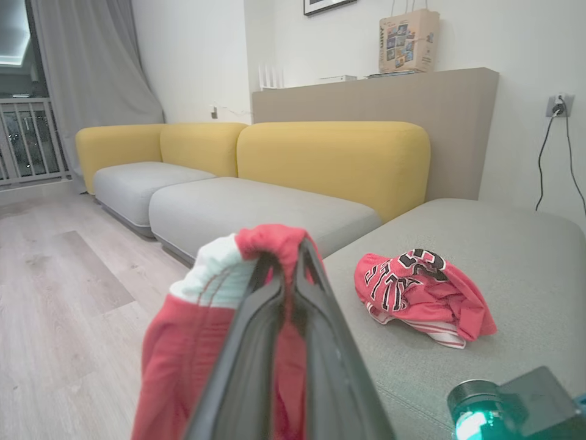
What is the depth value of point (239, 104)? Depth: 232.2 centimeters.
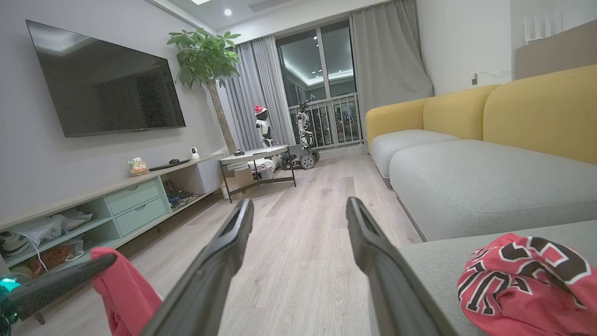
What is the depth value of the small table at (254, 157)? Depth: 240.4 centimeters.
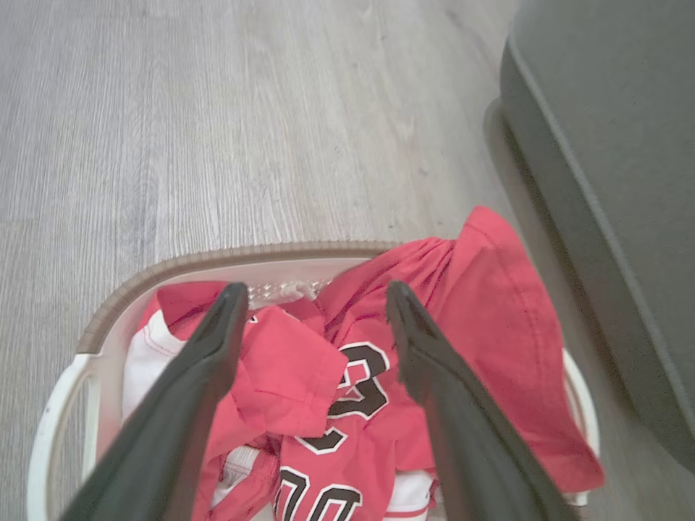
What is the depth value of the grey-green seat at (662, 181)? Depth: 29.7 centimeters.
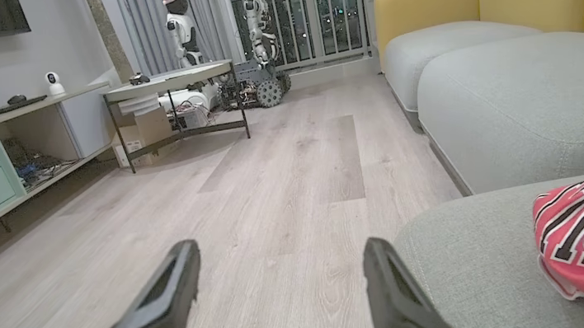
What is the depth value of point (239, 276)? Depth: 112.0 centimeters.
